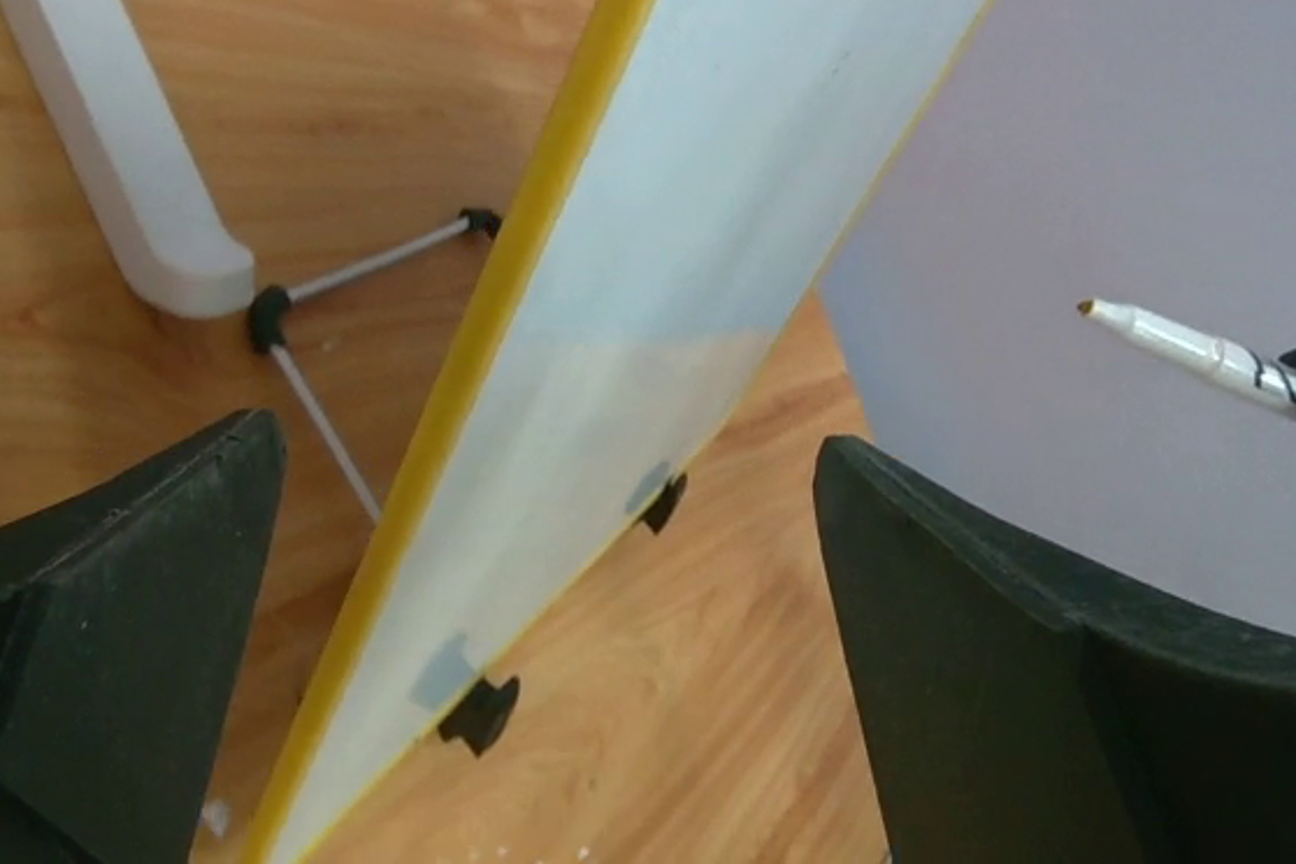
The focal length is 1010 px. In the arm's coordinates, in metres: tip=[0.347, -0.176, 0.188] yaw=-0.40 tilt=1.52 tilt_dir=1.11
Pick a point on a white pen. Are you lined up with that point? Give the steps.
White pen: pixel (1215, 358)
Going straight down, the gripper lands at: (421, 491)
Error right in the image ≈ 0.120 m
Error up in the image ≈ 0.042 m
Image right, in the arm's axes = (cos(yaw), sin(yaw)) = (cos(-0.40), sin(-0.40)) = (0.921, -0.389)
Image up, in the arm's axes = (-sin(yaw), cos(yaw)) = (0.389, 0.921)
Move = error right × image right + error up × image up = 0.120 × (0.921, -0.389) + 0.042 × (0.389, 0.921) = (0.127, -0.008) m
Target = tip + move = (0.347, -0.176) + (0.127, -0.008) = (0.474, -0.184) m
Length of the move = √(0.127² + (-0.008)²) = 0.127 m
Lined up (within 0.02 m)? 0.127 ≥ 0.02, so no
